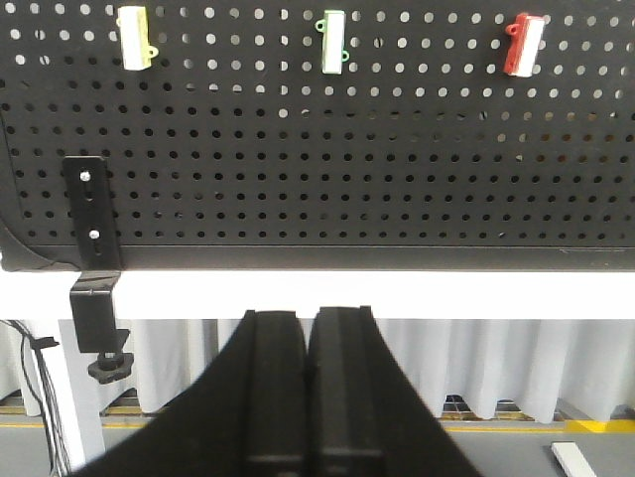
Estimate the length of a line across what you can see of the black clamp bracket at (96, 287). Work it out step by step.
True span ≈ 18.2 cm
Edges: (80, 157), (108, 382)
Span in the image = √((108 − 80)² + (382 − 157)²) = 227 px
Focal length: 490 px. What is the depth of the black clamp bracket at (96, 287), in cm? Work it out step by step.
Distance from the camera = focal length × true span / span in the image = 490 × 18.2 / 227 = 39.3 cm
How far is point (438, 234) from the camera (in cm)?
39.0
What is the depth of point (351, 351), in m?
0.094
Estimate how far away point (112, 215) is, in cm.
37.4
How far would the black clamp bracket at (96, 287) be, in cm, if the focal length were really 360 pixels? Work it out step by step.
Distance from the camera = focal length × true span / span in the image = 360 × 18.2 / 227 = 28.9 cm
